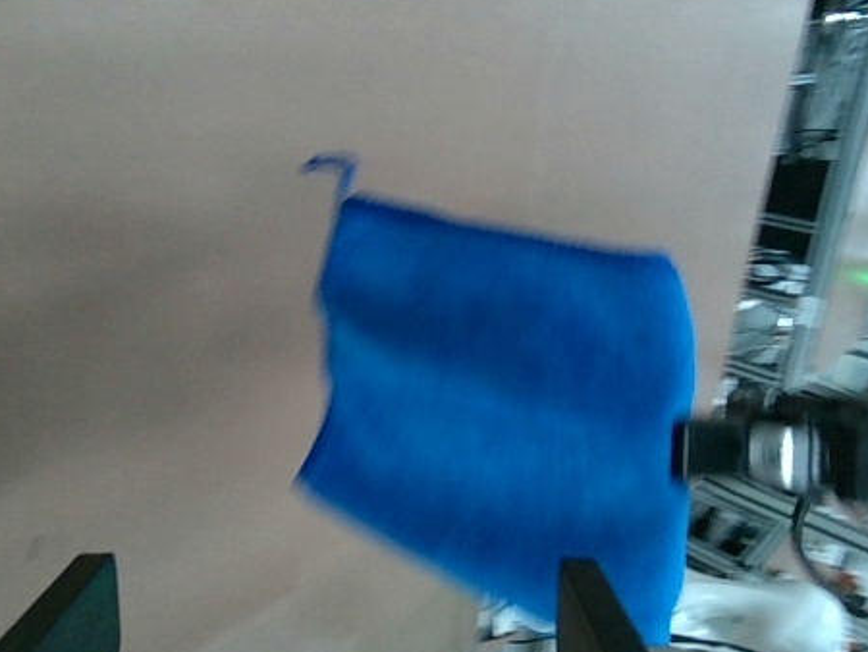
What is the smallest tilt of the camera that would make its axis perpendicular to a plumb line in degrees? 37°
